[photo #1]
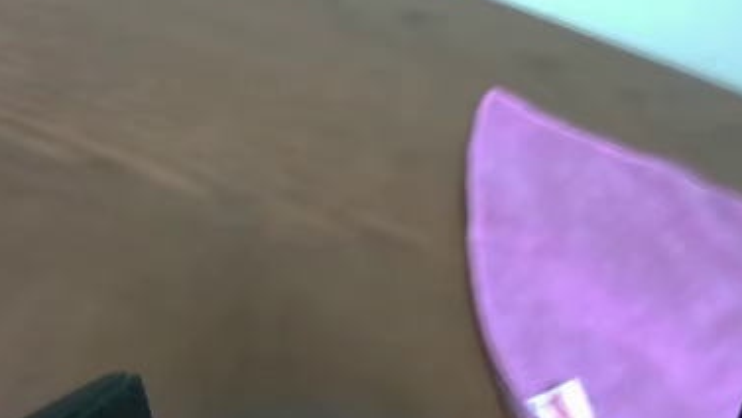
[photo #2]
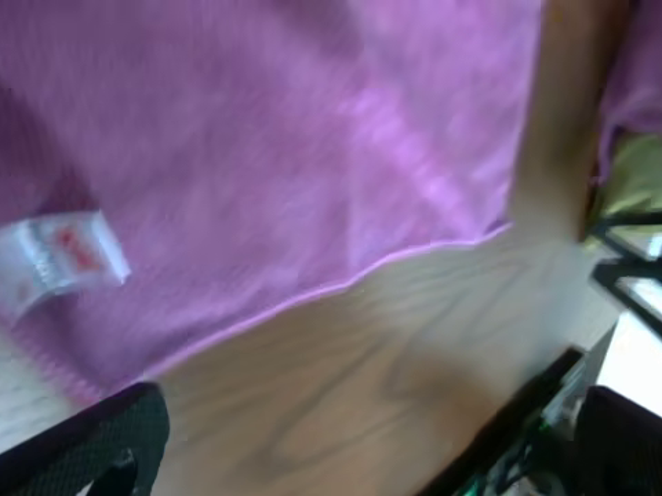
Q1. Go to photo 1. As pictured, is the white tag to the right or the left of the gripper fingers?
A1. right

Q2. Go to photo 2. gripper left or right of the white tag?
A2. right

